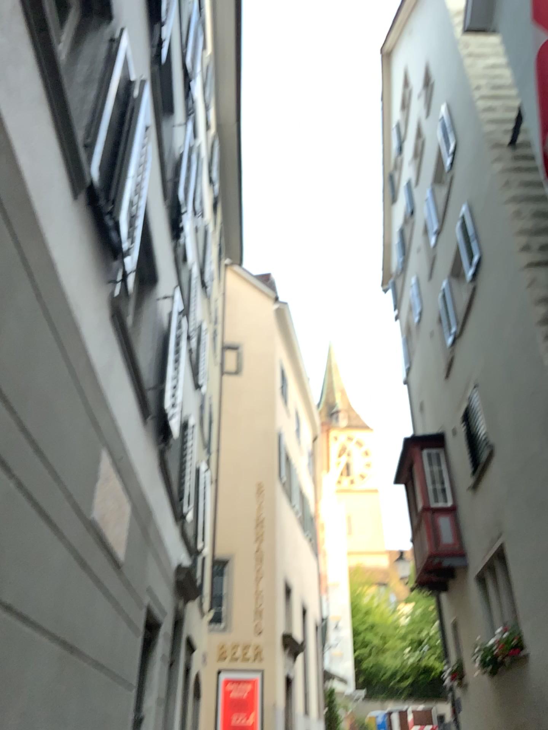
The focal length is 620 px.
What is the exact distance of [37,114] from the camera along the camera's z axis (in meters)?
2.38

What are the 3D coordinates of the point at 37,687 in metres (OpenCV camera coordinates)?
(-0.95, 1.30, 2.47)

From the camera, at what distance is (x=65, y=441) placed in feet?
9.32

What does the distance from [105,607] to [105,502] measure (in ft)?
2.08

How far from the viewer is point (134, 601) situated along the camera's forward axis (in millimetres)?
4445

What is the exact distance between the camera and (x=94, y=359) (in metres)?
3.38

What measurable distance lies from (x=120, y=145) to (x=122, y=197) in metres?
0.29

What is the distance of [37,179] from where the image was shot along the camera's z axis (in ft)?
7.87

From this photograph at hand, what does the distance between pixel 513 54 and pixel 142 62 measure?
8.60 feet

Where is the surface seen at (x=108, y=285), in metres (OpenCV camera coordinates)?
(-0.99, -0.46, 3.67)

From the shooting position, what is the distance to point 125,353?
4.20 meters

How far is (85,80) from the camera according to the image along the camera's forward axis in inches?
129

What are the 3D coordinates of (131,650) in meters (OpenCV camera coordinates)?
(-1.03, 2.05, 4.40)

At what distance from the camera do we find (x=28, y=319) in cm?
230

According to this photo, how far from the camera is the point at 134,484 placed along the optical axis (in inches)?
173
